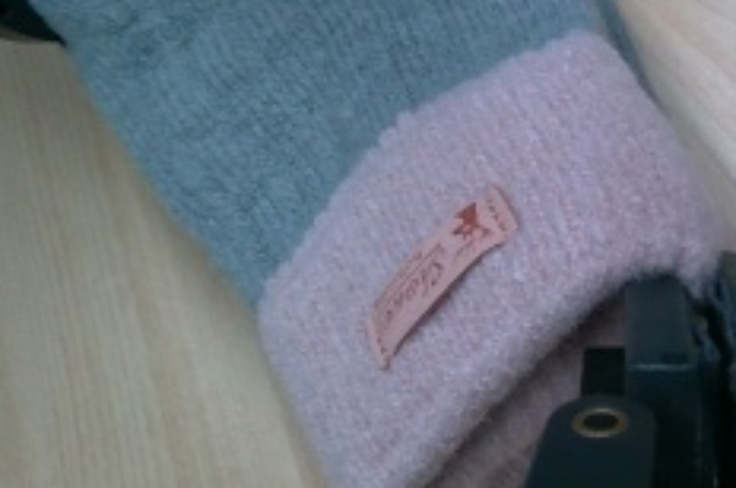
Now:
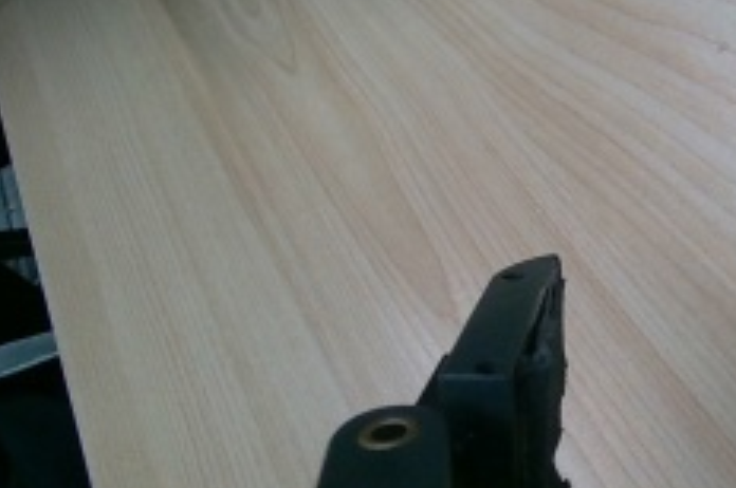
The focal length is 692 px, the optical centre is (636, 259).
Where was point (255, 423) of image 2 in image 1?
[156, 383]
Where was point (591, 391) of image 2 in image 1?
hidden
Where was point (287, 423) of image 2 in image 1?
[196, 392]
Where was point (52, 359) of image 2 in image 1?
out of view
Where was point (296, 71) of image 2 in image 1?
out of view
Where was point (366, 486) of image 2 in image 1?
on the gripper
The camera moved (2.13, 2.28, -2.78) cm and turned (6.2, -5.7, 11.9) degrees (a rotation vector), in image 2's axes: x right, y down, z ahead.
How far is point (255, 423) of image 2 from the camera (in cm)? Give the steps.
Match in image 1: (156, 383)
Lens distortion: small
Without the rotation = (156, 383) rotated by (-6.2, 5.7, -11.9) degrees = (280, 540)
Parallax in y = 540 - 423 = 117 px
Pixels from centre = 540 - 259 = 281 px
Depth = (focal length · move down - pixels from centre · move ahead) / parallax = (692 · 2.28 - 281 · (-2.78)) / 117 = (1577.76 - (-781.18)) / 117 = 2358.94 / 117 = 20.2 cm
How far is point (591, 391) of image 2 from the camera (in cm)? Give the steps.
Match in image 1: hidden, so can't triangulate
Depth by eye ≈ 17.3 cm
